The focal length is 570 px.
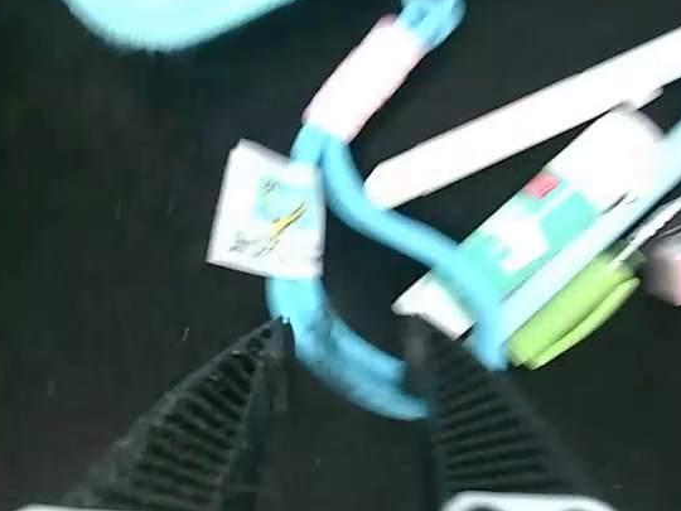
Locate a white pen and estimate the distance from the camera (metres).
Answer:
(552, 101), 0.161 metres

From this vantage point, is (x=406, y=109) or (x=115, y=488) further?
(x=406, y=109)

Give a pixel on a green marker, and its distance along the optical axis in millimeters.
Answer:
(570, 314), 165 millimeters

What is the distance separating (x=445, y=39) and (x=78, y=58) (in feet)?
0.33

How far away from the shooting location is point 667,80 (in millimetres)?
162

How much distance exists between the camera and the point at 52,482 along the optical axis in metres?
0.18

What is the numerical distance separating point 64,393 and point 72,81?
0.295ft

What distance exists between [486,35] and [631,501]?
0.16m

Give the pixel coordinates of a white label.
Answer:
(267, 210)

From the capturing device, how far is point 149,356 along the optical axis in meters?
0.17

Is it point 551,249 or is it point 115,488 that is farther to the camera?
point 551,249

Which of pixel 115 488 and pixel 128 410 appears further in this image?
pixel 128 410

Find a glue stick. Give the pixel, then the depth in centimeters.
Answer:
(552, 212), 15.9 centimeters

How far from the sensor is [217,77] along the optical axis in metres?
0.16

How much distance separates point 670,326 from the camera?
179mm

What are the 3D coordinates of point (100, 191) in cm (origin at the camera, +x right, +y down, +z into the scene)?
(-6.7, -1.8, 16.3)

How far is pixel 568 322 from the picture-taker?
0.544ft

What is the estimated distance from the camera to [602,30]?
0.534ft

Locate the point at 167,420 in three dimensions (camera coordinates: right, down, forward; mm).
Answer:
(-29, 28, 97)

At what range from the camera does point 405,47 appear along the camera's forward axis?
15.5 centimetres

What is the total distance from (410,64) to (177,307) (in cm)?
9.6
